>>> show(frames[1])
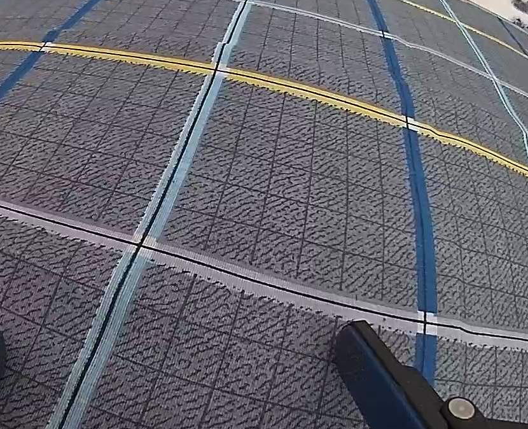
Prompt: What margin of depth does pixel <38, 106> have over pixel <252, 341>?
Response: 0.043 meters

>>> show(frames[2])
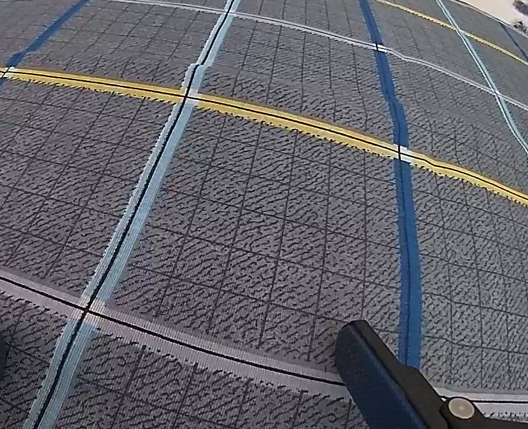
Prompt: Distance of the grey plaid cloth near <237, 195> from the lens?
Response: 0.148 meters

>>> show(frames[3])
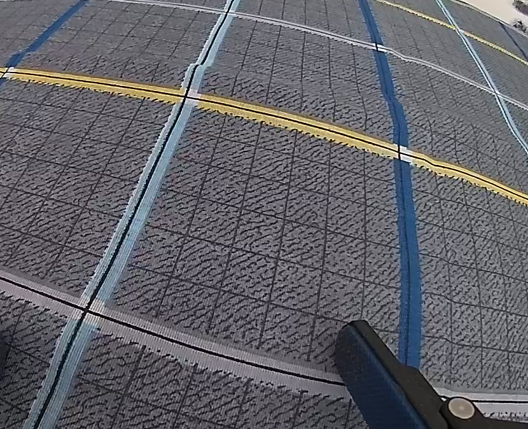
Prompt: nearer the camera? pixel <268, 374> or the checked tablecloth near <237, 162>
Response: pixel <268, 374>

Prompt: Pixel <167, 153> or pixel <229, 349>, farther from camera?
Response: pixel <167, 153>

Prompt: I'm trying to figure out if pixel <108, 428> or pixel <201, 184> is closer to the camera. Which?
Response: pixel <108, 428>

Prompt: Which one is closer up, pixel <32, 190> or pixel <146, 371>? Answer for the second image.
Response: pixel <146, 371>

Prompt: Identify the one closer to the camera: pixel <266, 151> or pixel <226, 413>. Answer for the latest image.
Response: pixel <226, 413>

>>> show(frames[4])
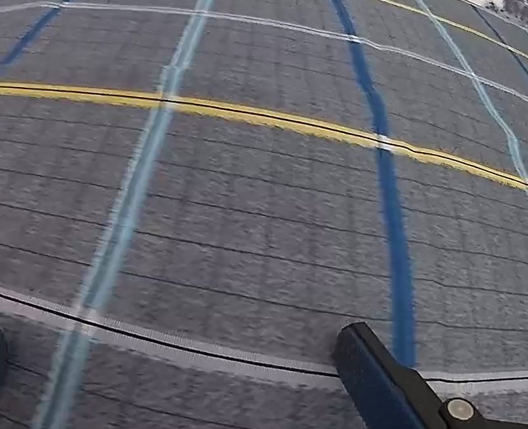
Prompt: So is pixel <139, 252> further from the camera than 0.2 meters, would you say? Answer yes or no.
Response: no

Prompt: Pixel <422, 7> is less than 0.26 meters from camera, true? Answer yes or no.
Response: no

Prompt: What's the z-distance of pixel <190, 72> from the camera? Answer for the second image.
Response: 0.189 meters

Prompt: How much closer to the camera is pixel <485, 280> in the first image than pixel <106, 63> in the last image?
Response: 0.041 meters

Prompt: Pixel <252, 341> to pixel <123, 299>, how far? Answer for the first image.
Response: 0.042 meters

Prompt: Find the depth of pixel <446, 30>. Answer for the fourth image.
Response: 0.309 meters

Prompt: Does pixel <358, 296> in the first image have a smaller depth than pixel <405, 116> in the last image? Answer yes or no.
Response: yes

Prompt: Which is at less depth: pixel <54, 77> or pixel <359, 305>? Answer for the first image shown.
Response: pixel <359, 305>

